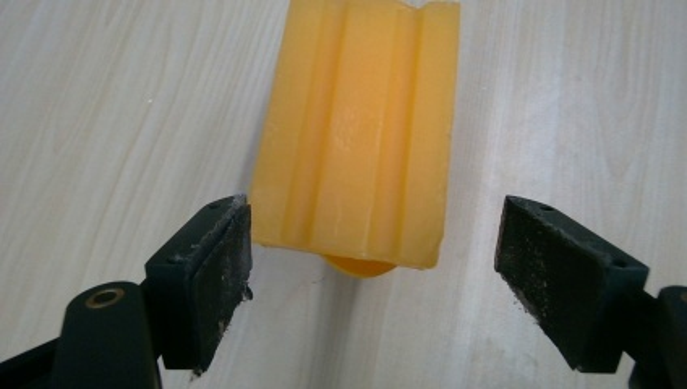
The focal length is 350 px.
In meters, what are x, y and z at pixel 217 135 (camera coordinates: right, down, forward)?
(-0.082, -0.039, 0.229)

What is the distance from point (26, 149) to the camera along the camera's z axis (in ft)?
0.77

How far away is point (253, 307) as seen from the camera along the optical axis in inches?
7.93

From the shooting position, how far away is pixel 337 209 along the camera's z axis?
0.399ft

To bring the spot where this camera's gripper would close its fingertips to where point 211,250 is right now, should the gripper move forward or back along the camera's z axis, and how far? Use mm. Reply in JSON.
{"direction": "back", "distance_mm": 41}

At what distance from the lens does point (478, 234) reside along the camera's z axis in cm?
20.4

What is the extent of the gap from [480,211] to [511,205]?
0.12m

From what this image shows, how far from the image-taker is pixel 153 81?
24.2 centimetres

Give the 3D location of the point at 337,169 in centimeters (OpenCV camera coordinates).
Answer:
(-0.2, -0.9, 12.5)

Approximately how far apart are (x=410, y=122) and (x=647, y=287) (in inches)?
6.74

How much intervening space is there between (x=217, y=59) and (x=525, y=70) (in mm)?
206

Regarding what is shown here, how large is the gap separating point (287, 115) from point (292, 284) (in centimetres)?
10.8

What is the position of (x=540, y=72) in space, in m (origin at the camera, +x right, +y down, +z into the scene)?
(0.127, -0.079, 0.225)

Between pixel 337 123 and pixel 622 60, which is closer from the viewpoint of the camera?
pixel 337 123

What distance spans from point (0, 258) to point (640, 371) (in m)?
0.31

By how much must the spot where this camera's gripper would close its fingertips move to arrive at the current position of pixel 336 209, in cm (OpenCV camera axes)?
(-1.2, -0.2, 0.8)

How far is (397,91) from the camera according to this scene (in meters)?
0.13

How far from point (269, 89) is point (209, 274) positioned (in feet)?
0.61

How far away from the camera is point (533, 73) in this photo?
0.738ft

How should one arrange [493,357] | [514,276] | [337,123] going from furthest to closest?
[493,357] > [337,123] > [514,276]

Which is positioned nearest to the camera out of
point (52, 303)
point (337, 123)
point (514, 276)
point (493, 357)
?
point (514, 276)

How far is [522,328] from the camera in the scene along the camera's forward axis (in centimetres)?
19.0

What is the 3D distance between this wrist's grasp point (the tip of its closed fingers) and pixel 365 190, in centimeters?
1.3

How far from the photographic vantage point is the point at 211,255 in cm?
7.2

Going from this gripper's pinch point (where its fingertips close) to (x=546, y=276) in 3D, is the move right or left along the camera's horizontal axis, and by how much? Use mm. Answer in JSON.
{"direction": "right", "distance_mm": 37}

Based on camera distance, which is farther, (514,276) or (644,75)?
(644,75)

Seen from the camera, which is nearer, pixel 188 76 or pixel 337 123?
pixel 337 123
